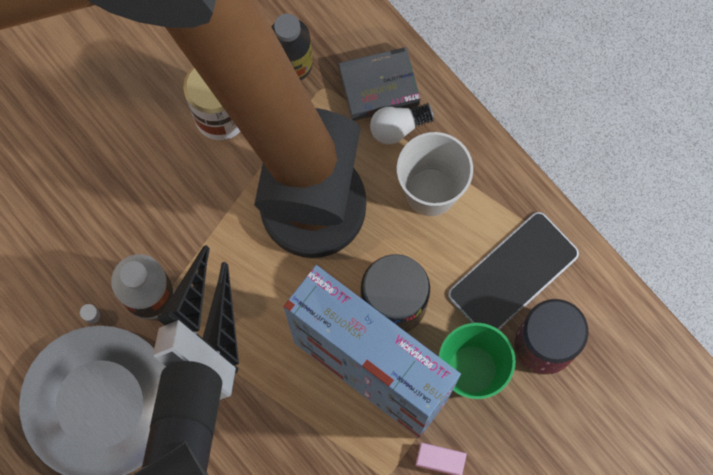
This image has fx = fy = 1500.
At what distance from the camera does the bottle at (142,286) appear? I'd estimate 5.6 ft.
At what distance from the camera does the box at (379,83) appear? I'd estimate 6.1 ft.
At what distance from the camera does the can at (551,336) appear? I'd estimate 5.6 ft.
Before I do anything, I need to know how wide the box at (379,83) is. Approximately 0.3 ft.
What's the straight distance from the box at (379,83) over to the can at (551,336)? About 1.3 ft.
